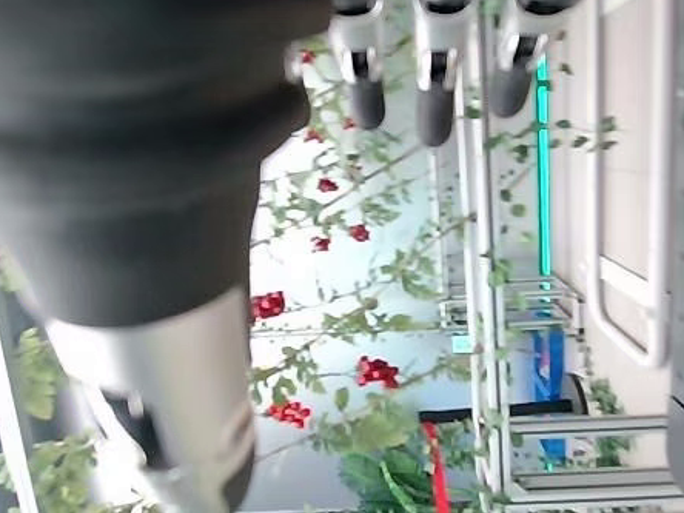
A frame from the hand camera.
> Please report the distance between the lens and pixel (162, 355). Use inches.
2.9
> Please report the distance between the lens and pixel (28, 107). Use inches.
2.1
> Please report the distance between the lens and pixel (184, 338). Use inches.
2.9
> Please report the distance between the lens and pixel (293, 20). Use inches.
2.4
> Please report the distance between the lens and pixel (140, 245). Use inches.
2.5
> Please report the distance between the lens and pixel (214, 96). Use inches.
2.3
